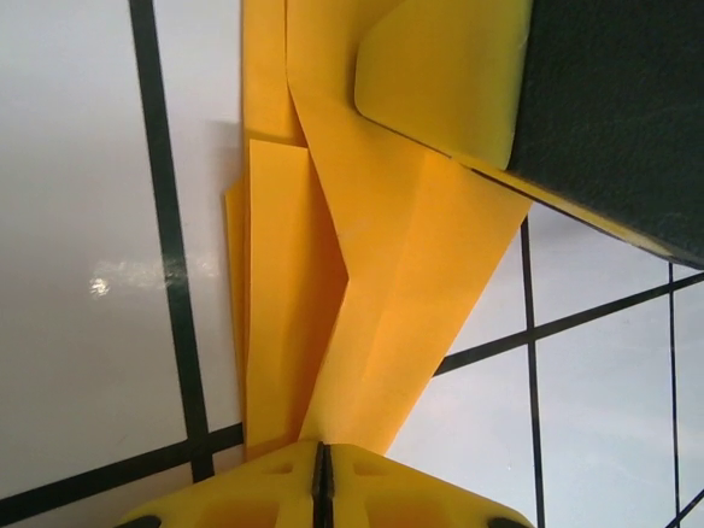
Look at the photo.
- Along the gripper's forward direction, how far do the fingertips have left to the thin orange-yellow paper at pixel (427, 229)?
- 4 centimetres
- How far is the tile at pixel (605, 368) in front of your fingers, counting only the gripper's forward direction?
- 7 centimetres
- The thin orange-yellow paper at pixel (427, 229) is the target. How far do I shift sideways and vertically to align?
- 2 centimetres to the right, then 4 centimetres up
- In this wrist-cam shot, is the tile at pixel (605, 368) on the left or the right side of the fingers?
- Right
